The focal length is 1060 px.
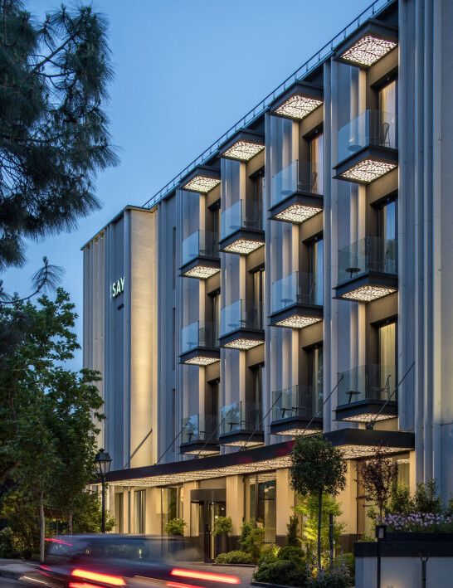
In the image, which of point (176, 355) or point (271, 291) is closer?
point (271, 291)

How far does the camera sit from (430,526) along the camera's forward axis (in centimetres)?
2642

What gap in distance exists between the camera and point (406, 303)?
3281 centimetres

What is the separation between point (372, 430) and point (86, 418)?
717 inches

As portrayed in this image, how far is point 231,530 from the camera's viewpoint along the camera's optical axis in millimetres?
43531

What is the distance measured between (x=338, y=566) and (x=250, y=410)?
1415 cm

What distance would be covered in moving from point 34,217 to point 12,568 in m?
24.8

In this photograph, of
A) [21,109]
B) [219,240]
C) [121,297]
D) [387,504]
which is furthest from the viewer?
[121,297]

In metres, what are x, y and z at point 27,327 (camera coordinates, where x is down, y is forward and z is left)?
(0.53, 16.92, 3.16)

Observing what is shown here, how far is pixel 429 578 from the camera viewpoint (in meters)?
24.0

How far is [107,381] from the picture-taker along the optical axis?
204 feet

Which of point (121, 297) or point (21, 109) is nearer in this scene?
point (21, 109)

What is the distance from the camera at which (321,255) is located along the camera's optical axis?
39562 mm

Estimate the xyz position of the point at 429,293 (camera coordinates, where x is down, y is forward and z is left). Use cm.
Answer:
(-2, 3164, -603)

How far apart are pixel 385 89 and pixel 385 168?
3215 millimetres

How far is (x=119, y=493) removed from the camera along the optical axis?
60.5m

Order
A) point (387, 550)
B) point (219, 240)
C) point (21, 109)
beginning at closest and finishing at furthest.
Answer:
point (21, 109)
point (387, 550)
point (219, 240)

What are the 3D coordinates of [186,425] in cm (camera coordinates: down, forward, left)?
(589, 4778, 181)

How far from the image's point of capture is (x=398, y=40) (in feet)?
113

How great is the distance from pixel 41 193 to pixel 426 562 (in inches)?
514

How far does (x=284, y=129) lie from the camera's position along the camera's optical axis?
1658 inches

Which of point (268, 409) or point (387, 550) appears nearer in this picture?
point (387, 550)

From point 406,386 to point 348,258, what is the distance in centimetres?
475
